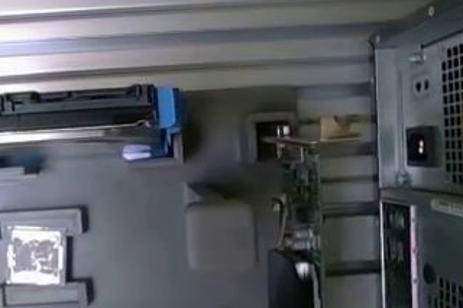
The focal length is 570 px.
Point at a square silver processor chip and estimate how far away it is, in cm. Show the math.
Location: (36, 258)
Edge pixels: (6, 255), (65, 255)
Span in pixels = 65 - 6 = 59 px
Physical span ~ 3.7 cm
Distance from the camera = focal length * physical span / span in pixels = 570 * 3.7 / 59 = 35.7 cm
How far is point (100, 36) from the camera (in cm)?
37.7
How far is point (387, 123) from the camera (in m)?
0.371
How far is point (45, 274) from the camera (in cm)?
36.0
